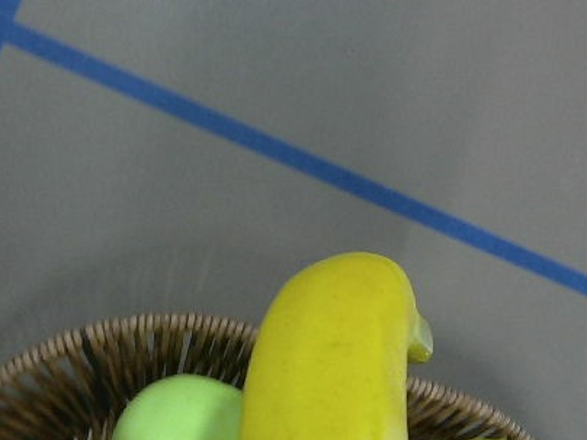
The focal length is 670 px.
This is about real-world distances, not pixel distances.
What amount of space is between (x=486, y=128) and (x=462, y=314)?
0.331 ft

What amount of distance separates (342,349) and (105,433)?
16.1 centimetres

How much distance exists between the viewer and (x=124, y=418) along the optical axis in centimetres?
25.6

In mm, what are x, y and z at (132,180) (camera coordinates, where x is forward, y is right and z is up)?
(314, -75, 18)

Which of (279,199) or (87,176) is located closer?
(87,176)

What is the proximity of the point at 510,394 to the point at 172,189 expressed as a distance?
0.209 metres

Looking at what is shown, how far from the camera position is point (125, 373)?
10.84 inches

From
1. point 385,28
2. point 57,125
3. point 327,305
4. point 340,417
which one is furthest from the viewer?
point 385,28

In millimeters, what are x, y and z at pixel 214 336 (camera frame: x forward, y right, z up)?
(279, -33, -49)

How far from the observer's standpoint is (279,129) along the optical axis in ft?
1.099

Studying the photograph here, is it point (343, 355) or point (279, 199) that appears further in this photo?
point (279, 199)

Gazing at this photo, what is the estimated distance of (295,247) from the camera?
0.333 m

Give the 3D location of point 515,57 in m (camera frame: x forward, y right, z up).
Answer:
(0.374, 0.121, 0.089)

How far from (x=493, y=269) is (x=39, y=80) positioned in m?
0.247

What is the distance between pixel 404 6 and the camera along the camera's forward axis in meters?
0.358

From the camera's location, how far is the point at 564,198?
1.238 feet

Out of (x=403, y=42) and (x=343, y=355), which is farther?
(x=403, y=42)

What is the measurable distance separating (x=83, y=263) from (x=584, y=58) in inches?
11.60

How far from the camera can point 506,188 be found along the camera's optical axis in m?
0.368

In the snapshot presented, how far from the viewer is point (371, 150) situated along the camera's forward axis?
0.348m

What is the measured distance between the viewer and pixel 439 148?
0.358 metres

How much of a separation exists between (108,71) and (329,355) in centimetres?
20.7

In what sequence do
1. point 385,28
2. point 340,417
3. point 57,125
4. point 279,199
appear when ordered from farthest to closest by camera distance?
point 385,28 → point 279,199 → point 57,125 → point 340,417
